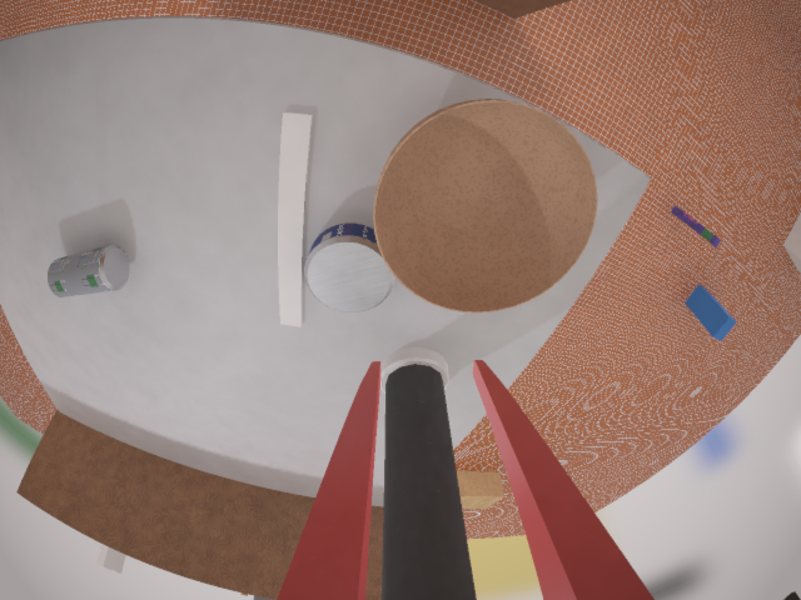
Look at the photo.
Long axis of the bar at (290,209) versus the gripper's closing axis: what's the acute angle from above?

80°

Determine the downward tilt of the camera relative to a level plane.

53°

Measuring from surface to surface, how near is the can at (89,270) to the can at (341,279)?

23.3 cm

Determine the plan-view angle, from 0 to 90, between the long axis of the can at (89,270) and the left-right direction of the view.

3°

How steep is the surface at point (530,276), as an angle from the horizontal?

81°

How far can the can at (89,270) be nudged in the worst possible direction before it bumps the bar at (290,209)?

19.7 cm

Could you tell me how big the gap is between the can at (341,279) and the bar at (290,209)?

0.7 cm

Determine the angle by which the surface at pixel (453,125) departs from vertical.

43°

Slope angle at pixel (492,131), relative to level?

42°

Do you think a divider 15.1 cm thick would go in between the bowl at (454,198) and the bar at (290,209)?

no

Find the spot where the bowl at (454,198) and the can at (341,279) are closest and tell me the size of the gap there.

2.3 cm

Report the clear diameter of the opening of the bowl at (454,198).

16.0 cm

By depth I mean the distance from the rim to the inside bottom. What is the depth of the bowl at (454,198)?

7.7 cm

